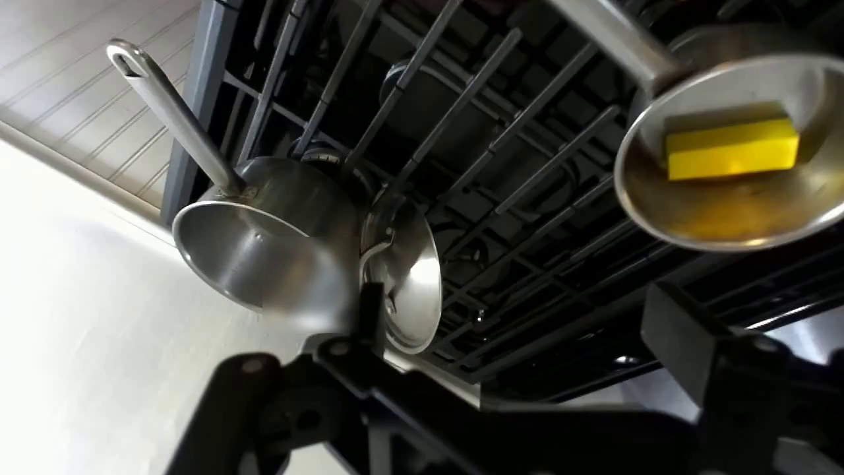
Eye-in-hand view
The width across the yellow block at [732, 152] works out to 3.8 cm.
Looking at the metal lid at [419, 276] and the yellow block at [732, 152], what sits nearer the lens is the yellow block.
